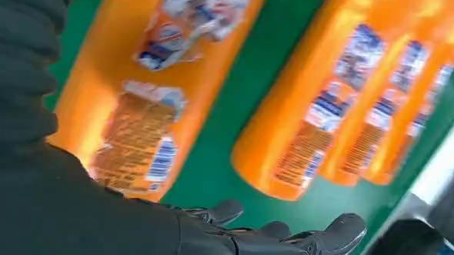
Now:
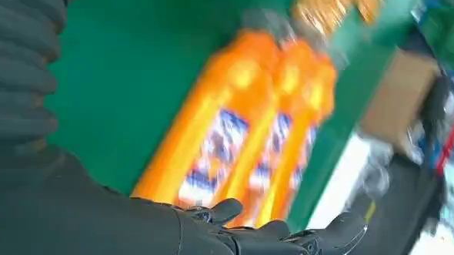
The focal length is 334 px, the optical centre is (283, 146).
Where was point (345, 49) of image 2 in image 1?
out of view
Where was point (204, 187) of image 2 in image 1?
[328, 111]
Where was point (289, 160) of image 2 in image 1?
[414, 101]
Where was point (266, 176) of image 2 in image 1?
[389, 114]
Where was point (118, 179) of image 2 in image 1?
[243, 91]
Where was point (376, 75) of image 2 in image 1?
out of view
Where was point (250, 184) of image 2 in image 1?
[372, 121]
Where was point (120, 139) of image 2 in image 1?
[250, 47]
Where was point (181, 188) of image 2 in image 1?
[306, 108]
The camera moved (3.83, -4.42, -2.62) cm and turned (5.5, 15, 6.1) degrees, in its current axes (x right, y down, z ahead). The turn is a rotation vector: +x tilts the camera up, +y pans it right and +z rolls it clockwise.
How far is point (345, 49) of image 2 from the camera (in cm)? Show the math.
Match in image 1: out of view, so can't triangulate
Depth ≈ 62.1 cm
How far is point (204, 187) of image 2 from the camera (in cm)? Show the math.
Match in image 1: (328, 111)
Lens distortion: small
Corrected for the turn = (328, 111) rotated by (-5.5, -15, -6.1) degrees = (238, 143)
Disparity in y = 143 - 187 = -44 px
Pixels from centre = 143 - 146 = -3 px
Depth = (focal length · move down - pixels from centre · move ahead) / disparity = (334 · (-4.42) - (-3) · (-2.62)) / (-44) = (-1476.28 - 7.86) / (-44) = -1484.14 / (-44) = 33.7 cm
